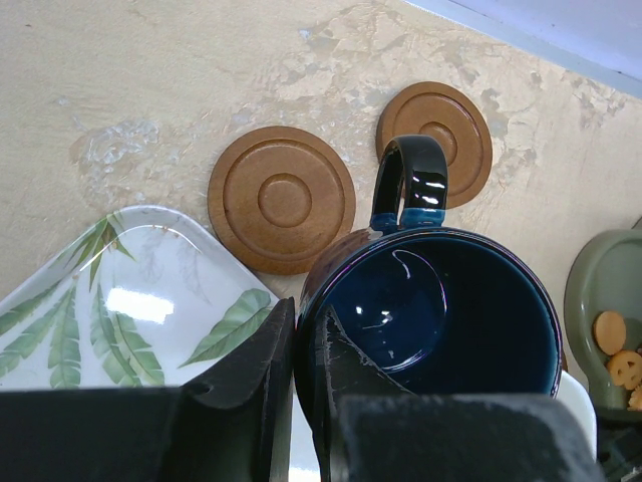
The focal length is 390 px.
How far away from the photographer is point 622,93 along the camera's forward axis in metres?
0.43

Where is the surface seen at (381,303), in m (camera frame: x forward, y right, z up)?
(0.175, 0.024, -0.026)

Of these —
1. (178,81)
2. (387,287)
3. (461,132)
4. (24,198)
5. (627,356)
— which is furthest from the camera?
(627,356)

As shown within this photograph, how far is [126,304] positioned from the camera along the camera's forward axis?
252 millimetres

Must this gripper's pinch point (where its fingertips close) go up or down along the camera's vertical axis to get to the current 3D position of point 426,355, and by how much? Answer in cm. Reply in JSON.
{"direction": "down", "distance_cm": 2.6}

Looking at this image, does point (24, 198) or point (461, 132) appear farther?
point (461, 132)

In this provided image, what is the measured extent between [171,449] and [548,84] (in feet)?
1.51

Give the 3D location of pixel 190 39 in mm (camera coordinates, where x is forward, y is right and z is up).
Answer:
(282, -100, 149)

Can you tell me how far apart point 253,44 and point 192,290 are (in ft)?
0.62

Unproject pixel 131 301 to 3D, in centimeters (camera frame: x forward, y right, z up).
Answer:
(25.3, -12.7, -3.7)

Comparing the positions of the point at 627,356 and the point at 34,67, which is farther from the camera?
the point at 627,356

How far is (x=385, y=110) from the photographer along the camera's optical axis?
12.52 inches

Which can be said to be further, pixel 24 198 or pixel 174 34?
pixel 174 34

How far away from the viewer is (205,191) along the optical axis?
0.28m

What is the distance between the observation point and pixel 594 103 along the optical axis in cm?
41.1

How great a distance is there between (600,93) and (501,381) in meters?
0.41

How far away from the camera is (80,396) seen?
3.3 centimetres

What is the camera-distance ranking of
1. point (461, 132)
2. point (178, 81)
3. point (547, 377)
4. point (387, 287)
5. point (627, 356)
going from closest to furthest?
point (547, 377), point (387, 287), point (178, 81), point (461, 132), point (627, 356)

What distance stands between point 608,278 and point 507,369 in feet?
1.06

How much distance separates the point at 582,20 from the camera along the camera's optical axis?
15.20 inches

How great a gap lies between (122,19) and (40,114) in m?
0.09

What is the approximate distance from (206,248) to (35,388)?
0.13 m

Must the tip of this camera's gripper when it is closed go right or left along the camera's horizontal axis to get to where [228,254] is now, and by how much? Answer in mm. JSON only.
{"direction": "left", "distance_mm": 58}

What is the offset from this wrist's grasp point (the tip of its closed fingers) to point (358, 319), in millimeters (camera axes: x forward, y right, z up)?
(24, 22, -9)

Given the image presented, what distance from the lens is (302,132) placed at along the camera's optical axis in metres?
0.29

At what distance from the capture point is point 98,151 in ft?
0.85

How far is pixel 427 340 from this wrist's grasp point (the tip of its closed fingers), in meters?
0.07
